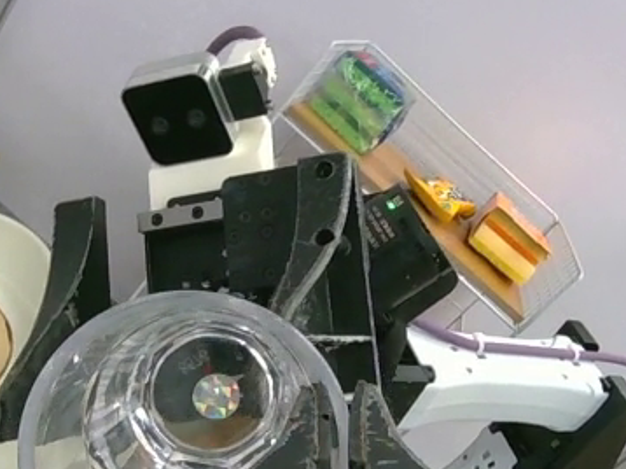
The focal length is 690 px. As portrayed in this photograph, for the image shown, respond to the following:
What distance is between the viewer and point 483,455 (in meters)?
0.57

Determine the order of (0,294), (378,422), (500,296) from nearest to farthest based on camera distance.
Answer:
(378,422)
(500,296)
(0,294)

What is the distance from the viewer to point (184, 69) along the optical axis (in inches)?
11.97

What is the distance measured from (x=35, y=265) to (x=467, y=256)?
0.49m

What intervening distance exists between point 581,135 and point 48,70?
68.7 cm

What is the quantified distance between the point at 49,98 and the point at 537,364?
0.75 metres

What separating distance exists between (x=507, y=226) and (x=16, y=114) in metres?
0.69

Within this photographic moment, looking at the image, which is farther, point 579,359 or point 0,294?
point 0,294

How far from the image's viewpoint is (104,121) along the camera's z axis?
94.9 cm

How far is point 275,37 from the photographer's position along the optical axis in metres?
0.86

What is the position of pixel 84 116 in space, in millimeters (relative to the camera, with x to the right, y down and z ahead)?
(-303, -155, 953)

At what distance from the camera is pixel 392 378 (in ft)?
1.30

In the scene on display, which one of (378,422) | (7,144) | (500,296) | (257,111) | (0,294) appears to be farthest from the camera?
(7,144)

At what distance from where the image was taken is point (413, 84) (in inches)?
32.20

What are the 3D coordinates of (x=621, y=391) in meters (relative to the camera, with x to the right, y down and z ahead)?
(0.233, 0.118, 0.495)

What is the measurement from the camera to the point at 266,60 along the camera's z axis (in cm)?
32.9

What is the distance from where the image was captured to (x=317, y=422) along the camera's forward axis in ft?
0.39

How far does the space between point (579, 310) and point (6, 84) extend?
81.6 cm

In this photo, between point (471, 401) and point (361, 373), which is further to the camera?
point (471, 401)

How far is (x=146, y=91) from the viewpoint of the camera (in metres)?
0.31

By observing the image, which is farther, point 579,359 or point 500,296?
point 500,296

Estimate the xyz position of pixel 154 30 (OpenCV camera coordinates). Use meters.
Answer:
(-0.195, -0.251, 0.894)

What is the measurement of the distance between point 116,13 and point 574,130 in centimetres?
58.4
